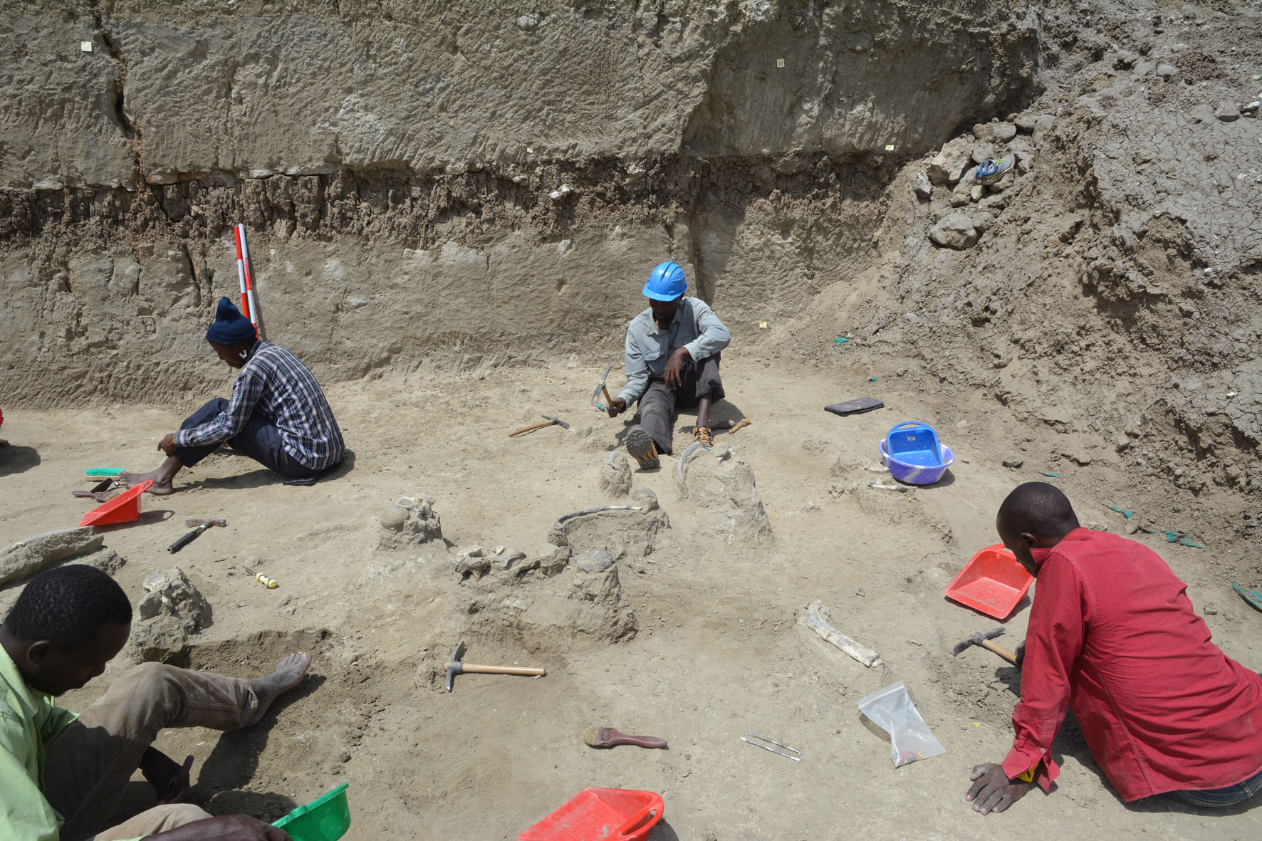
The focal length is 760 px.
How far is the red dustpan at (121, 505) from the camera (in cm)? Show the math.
Endpoints: (79, 525), (153, 483)
Real size ≈ 44.4 cm
Size in the image = √((153 - 79)² + (525 - 483)²) = 85 px
Distance = focal length · real size / size in the image = 760 · 44.4 / 85 = 397.0 cm
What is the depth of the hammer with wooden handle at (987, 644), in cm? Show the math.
Endpoints: (952, 650), (1019, 659)
Real size ≈ 27.9 cm
Size in the image = √((1019 - 952)² + (659 - 650)²) = 68 px
Distance = focal length · real size / size in the image = 760 · 27.9 / 68 = 311.8 cm
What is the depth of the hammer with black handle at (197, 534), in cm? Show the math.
Endpoints: (166, 549), (224, 519)
Real size ≈ 32.5 cm
Size in the image = √((224 - 166)² + (549 - 519)²) = 65 px
Distance = focal length · real size / size in the image = 760 · 32.5 / 65 = 380.0 cm
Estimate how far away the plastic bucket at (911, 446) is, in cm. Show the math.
Endpoints: (887, 443), (938, 443)
Real size ≈ 32.9 cm
Size in the image = 938 - 887 = 51 px
Distance = focal length · real size / size in the image = 760 · 32.9 / 51 = 490.3 cm
